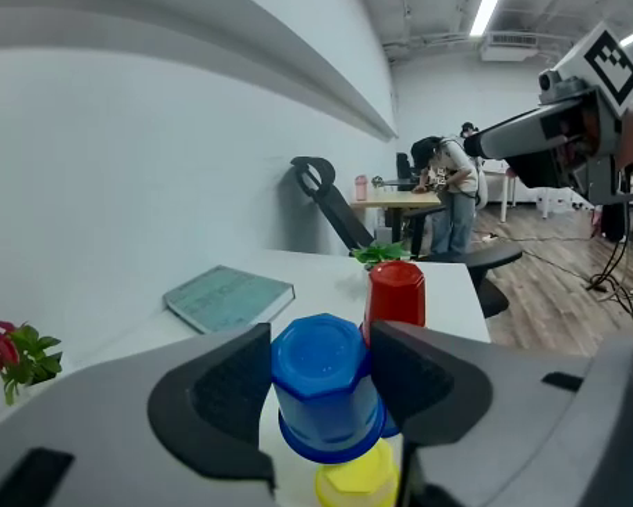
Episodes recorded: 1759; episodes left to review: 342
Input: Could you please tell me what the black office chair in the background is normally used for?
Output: It is normally used for sitting on, such as while working at a desk.
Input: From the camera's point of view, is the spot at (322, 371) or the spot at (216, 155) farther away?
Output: The spot at (216, 155).
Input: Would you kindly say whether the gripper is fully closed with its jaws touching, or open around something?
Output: The gripper is partly open, with its jaws on either side of a blue cup.
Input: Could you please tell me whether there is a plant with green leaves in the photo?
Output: Yes, there is a plant with green leaves in the photo.
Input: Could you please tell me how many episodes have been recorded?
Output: 1759 episodes have been recorded.
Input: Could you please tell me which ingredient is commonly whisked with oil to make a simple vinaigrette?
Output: Vinegar.
